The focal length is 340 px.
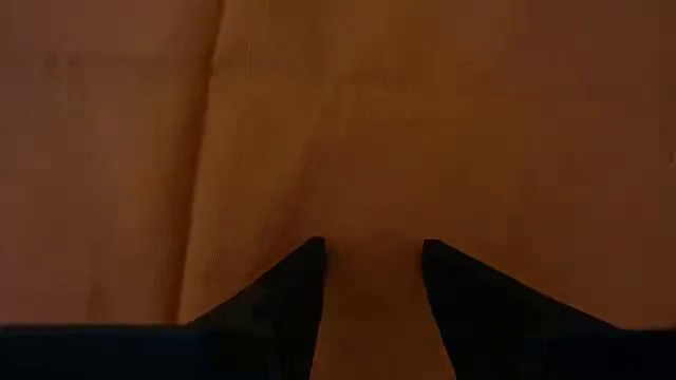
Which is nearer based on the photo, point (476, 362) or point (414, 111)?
point (476, 362)

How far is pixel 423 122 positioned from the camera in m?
0.11

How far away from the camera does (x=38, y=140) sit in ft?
0.37

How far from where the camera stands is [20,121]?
0.370ft

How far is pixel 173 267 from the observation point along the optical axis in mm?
109

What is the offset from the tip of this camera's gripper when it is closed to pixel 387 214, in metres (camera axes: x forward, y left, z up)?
(0.001, -0.005, 0.012)

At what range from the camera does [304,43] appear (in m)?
0.12

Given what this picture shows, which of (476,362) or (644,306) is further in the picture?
(644,306)

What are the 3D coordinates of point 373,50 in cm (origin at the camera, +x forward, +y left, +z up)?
(11.5, -1.1, 4.8)

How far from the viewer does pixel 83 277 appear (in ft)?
0.36

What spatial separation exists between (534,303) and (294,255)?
2.18 inches

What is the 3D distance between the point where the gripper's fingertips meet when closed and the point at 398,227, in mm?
12

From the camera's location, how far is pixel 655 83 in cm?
11.5

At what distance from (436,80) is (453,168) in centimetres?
3.0

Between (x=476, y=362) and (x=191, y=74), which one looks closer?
(x=476, y=362)

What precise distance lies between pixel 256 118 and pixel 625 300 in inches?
5.27

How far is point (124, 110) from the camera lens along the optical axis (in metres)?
0.11

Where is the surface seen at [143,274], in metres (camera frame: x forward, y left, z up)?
(0.109, 0.063, -0.026)

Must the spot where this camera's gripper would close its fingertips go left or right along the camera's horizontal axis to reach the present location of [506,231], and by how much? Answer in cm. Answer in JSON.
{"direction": "right", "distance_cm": 4.4}

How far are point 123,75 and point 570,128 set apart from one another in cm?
15.1

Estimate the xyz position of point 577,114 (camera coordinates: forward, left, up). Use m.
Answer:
(0.114, -0.080, 0.027)

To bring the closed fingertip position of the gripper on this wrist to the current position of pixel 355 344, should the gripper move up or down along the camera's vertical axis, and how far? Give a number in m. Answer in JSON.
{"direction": "down", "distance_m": 0.028}

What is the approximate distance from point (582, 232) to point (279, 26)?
0.12 meters

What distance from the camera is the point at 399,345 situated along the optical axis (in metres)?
0.11

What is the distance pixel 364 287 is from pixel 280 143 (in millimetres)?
54
